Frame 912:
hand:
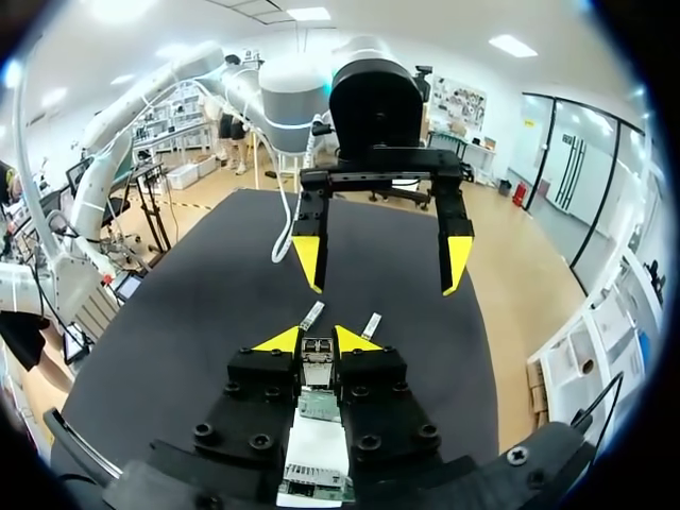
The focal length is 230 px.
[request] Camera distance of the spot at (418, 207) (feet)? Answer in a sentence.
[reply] The z-distance from the camera to the spot at (418, 207) is 7.6 feet.
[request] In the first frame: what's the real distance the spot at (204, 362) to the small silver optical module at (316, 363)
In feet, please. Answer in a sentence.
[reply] The real-world distance between the spot at (204, 362) and the small silver optical module at (316, 363) is approximately 0.8 feet.
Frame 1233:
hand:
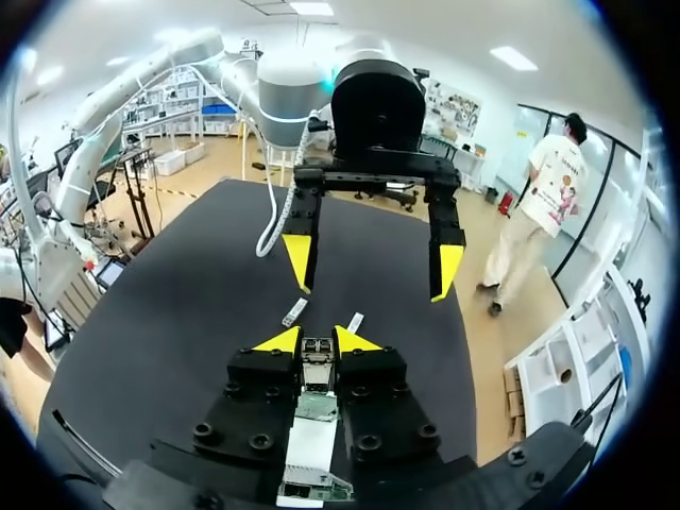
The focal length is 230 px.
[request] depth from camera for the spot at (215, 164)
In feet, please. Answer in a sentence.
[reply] The z-distance from the camera to the spot at (215, 164) is 8.5 feet.
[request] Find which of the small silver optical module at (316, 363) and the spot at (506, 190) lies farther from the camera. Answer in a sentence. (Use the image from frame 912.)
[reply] Between the spot at (506, 190) and the small silver optical module at (316, 363), the one that lies farther from the camera is the spot at (506, 190).
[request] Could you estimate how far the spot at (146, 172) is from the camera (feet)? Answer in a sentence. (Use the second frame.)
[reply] The spot at (146, 172) is at a depth of 6.8 feet.
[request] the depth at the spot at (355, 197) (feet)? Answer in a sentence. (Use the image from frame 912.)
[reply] The spot at (355, 197) sits 7.8 feet from the camera.
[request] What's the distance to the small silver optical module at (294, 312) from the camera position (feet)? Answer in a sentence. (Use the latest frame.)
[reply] The small silver optical module at (294, 312) sits 1.1 feet from the camera.
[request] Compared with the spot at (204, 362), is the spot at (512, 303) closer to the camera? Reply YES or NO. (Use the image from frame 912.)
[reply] NO
